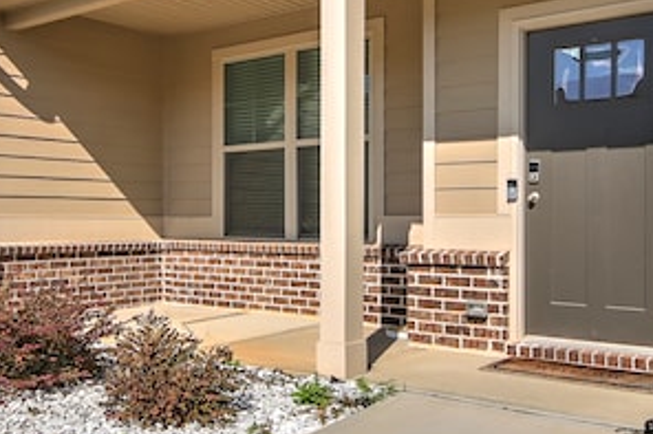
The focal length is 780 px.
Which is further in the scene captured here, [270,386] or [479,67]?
[479,67]

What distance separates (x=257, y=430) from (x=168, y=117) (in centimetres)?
547

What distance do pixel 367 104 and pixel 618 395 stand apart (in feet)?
11.4

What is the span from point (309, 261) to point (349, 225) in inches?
94.7

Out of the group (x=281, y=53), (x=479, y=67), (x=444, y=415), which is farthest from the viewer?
(x=281, y=53)

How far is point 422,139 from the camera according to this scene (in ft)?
21.3

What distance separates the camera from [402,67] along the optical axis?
6.86 metres

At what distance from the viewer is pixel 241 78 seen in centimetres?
830

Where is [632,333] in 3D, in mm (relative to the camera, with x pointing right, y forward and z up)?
(2049, 5279, -780)

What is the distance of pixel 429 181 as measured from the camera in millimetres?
6183

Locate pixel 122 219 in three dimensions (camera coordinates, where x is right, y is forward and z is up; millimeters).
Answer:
(-2226, 8472, -18)

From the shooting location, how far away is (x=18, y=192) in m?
7.46

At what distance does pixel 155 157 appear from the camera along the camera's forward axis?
8.86 m

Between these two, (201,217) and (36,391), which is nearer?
(36,391)

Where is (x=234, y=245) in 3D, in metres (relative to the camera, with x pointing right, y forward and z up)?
(-0.95, 8.06, -0.29)

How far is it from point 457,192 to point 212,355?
2397 millimetres

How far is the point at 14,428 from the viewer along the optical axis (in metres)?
4.24

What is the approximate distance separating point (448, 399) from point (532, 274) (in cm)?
148

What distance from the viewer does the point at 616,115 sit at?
17.5 feet

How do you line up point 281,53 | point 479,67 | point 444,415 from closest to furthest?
point 444,415 < point 479,67 < point 281,53

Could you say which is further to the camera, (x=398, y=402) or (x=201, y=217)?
(x=201, y=217)

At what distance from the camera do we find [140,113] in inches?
342

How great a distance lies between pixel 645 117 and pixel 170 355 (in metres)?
3.44
